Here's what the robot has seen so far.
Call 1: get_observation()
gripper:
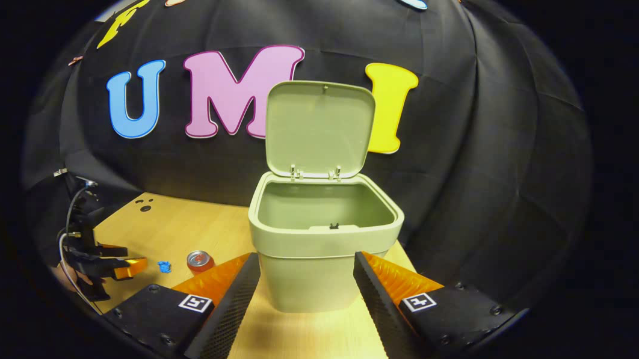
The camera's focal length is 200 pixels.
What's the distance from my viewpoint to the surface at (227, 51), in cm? 36.1 cm
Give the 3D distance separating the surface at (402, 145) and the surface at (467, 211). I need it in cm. 37.0 cm
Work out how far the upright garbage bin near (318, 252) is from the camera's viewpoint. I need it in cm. 20.0 cm
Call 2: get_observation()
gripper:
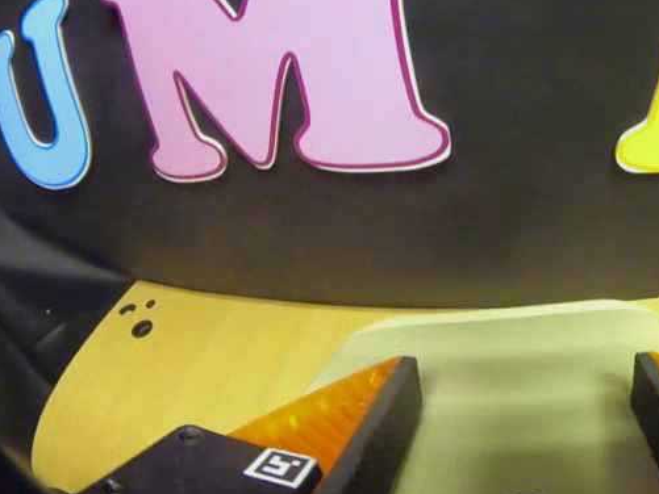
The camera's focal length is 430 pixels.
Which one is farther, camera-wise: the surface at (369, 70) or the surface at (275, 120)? the surface at (275, 120)
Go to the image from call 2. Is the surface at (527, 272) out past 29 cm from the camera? yes
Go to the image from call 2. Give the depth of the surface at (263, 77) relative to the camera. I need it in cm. 35.3 cm
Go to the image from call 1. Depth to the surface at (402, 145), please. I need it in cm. 55.7 cm
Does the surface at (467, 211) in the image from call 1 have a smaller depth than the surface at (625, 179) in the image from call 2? no
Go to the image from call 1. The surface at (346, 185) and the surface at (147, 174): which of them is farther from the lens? the surface at (147, 174)
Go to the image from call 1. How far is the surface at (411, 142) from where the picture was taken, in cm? 55.2 cm
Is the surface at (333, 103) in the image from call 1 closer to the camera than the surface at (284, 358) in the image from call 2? yes
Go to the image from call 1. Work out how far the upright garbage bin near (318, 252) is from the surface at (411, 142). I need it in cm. 50.7 cm
